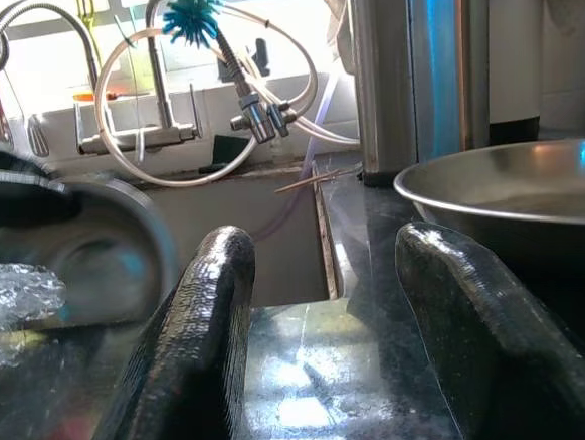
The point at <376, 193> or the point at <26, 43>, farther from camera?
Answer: point at <26, 43>
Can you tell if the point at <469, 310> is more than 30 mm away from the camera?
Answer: yes
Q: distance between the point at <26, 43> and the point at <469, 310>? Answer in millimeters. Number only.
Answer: 795
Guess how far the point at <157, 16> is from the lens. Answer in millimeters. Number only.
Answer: 564
